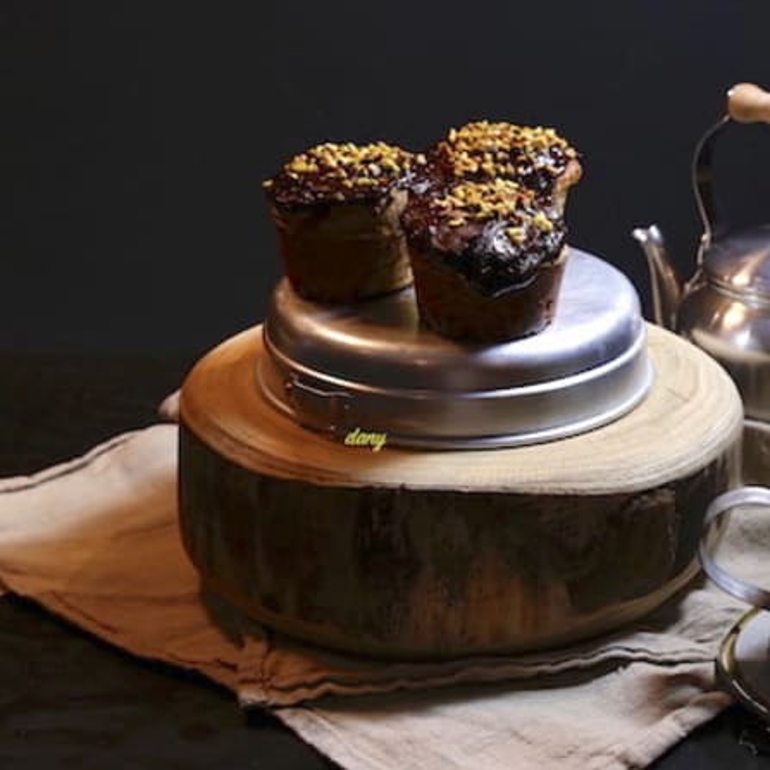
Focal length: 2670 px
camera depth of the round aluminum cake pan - 113.5 cm.
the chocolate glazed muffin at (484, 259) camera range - 112.7 cm.
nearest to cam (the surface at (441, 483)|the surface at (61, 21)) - The surface at (441, 483).
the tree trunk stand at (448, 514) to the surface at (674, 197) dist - 48.2 cm.
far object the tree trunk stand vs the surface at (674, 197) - The surface at (674, 197).
